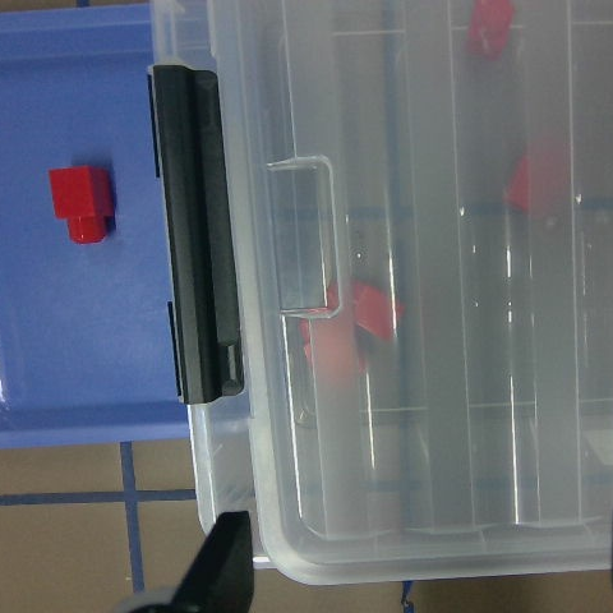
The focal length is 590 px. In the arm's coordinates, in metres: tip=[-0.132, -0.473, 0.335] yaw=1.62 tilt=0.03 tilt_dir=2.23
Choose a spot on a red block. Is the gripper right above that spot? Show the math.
Red block: pixel (79, 188)
Spot straight below the gripper: (392, 338)
Offset right in the image ≈ -0.237 m
Offset up in the image ≈ 0.125 m
Image right, in the arm's axes = (cos(yaw), sin(yaw)) = (cos(1.62), sin(1.62)) = (-0.049, 0.999)
Image up, in the arm's axes = (-sin(yaw), cos(yaw)) = (-0.999, -0.049)
Move = offset right * image right + offset up * image up = -0.237 * (-0.049, 0.999) + 0.125 * (-0.999, -0.049) = (-0.113, -0.243) m
Target = tip + move = (-0.132, -0.473) + (-0.113, -0.243) = (-0.245, -0.716) m
Distance to move = sqrt((-0.113)^2 + (-0.243)^2) = 0.268 m
Lined up (within 0.02 m)? 0.268 >= 0.02, so no
